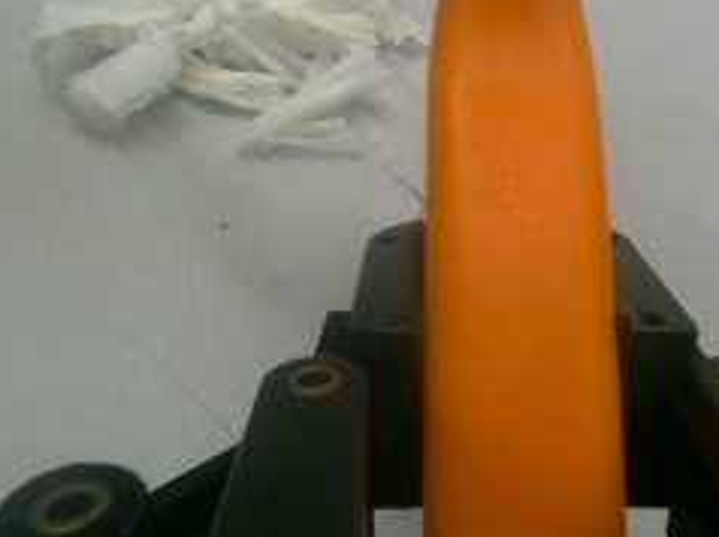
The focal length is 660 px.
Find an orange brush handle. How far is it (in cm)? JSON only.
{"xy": [527, 517], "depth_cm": 7.1}
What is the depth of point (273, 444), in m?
0.062
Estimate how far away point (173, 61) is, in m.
0.226
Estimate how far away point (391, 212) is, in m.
0.217
